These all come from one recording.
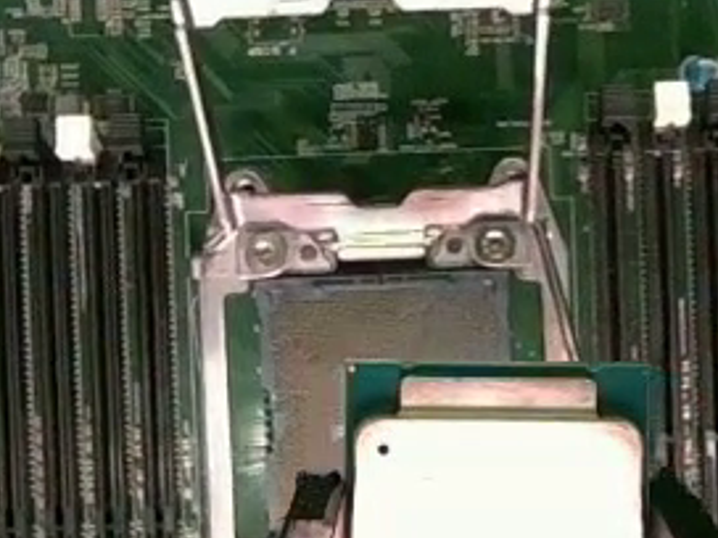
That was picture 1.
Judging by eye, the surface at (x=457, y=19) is 8.3 inches from the camera.
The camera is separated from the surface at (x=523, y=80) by 8.3 inches.
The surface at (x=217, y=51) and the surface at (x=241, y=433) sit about 3.1 inches from each other.
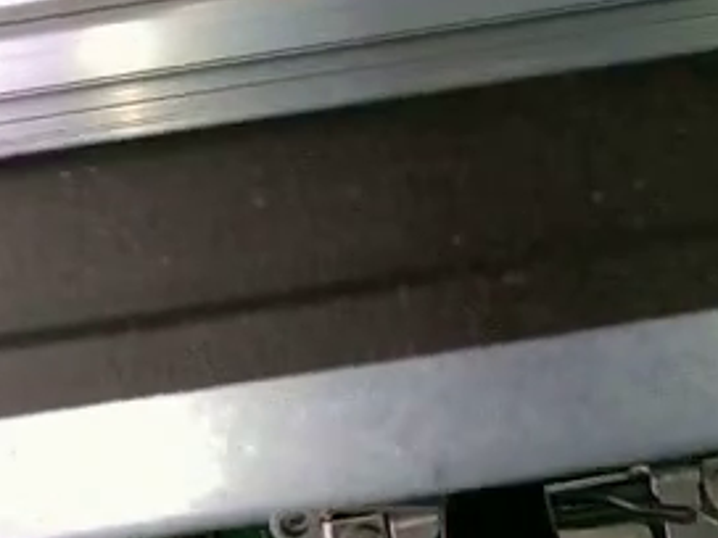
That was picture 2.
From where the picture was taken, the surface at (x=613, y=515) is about 7.7 inches away.
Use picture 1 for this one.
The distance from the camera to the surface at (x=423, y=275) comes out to 8.4 inches.
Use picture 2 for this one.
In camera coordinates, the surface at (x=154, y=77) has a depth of 8.8 inches.
